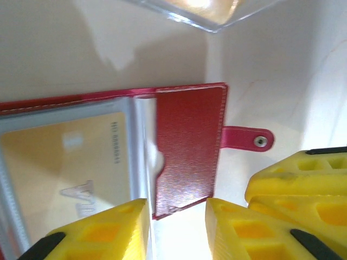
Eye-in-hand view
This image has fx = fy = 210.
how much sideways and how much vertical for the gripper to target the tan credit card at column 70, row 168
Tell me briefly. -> 0.053 m left and 0.009 m up, roughly.
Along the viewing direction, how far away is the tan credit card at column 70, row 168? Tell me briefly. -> I'd say 0.105 m.
